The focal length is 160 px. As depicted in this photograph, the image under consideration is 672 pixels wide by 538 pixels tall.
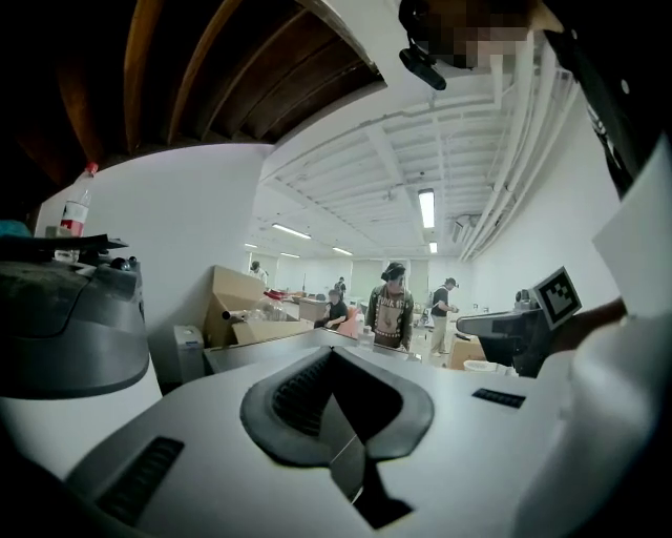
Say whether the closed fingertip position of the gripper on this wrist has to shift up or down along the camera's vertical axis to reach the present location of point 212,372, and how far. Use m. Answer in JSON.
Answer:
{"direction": "down", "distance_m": 0.215}

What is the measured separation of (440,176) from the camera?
4.769 ft

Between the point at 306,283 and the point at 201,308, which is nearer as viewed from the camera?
the point at 201,308

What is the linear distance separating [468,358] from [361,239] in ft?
12.300

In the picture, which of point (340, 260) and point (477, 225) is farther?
point (340, 260)

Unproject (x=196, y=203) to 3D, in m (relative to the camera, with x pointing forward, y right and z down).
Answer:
(0.957, -1.081, -0.526)

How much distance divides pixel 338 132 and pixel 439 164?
1.072 m

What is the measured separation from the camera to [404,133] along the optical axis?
49.17 inches

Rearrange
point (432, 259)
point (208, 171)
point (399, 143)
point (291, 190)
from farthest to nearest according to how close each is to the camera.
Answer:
point (432, 259) → point (291, 190) → point (399, 143) → point (208, 171)

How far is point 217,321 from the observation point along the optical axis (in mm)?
780

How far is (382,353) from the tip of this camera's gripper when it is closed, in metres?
0.561

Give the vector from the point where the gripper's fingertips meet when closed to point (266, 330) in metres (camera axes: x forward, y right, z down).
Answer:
(0.630, -0.354, 0.256)

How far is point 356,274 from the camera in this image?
491.7cm

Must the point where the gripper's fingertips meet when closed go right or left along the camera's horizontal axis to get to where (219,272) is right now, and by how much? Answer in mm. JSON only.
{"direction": "left", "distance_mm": 957}

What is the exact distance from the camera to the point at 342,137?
116.5 centimetres

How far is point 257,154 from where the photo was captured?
1.345 metres

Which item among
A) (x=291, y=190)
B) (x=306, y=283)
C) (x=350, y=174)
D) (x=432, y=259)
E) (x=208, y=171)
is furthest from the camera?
(x=306, y=283)

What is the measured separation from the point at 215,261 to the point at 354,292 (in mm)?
4106

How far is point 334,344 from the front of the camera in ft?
2.099

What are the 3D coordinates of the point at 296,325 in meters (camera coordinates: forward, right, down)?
(0.946, -0.235, 0.348)

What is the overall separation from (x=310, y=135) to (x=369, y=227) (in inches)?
121.65

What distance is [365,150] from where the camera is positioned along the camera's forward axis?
62.76 inches

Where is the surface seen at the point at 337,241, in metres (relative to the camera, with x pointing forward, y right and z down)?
(4.619, 0.100, -0.853)

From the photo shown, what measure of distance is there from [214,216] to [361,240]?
3.875 m

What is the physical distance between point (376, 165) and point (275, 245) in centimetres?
381.7

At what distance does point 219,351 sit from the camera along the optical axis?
413mm

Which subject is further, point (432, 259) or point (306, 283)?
point (306, 283)
